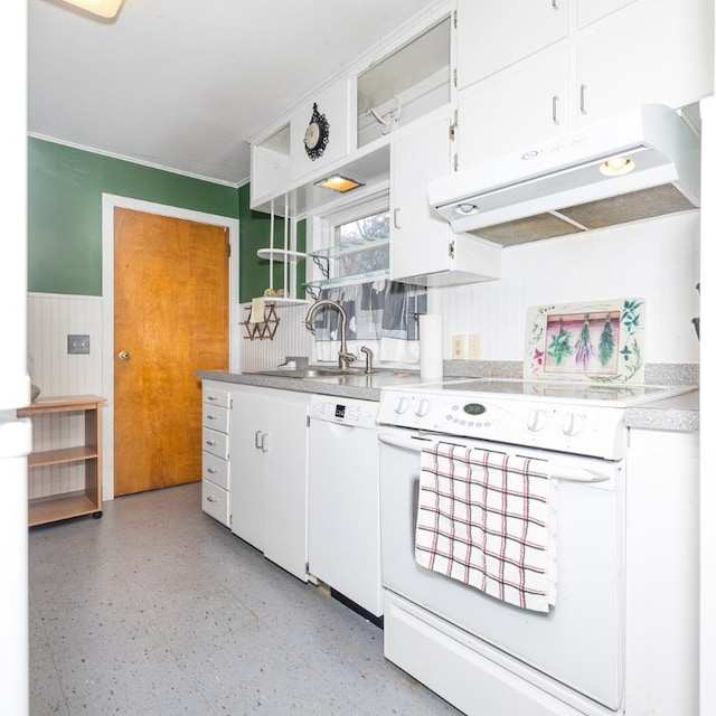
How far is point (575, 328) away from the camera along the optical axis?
176 cm

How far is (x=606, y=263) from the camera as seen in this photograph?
1.70 m

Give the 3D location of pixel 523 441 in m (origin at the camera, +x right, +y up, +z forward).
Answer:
(0.41, -0.21, 1.18)

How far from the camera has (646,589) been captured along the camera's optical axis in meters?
1.06

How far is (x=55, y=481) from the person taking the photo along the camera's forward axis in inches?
123

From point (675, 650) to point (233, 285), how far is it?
141 inches

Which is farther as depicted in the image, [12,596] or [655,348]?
[655,348]

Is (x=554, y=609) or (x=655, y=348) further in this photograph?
(x=655, y=348)

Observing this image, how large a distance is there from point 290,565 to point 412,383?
3.23ft

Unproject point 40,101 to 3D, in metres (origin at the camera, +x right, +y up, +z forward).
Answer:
(-1.79, 1.45, 2.67)

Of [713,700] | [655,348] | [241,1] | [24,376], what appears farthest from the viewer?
[241,1]

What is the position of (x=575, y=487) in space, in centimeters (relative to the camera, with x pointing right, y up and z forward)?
(50, -30, 109)

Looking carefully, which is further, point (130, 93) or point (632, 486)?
point (130, 93)

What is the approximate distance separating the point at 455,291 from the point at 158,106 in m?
2.04

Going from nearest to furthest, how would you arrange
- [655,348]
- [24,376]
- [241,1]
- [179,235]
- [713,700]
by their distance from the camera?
1. [24,376]
2. [713,700]
3. [655,348]
4. [241,1]
5. [179,235]

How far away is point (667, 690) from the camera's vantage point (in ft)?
3.41

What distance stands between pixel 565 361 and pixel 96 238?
10.2 ft

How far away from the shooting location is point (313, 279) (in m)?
3.15

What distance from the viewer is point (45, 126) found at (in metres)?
2.96

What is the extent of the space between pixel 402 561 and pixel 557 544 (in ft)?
1.77

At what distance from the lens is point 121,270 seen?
3361 mm

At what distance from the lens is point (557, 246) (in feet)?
6.04

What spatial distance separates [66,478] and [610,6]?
3710 millimetres
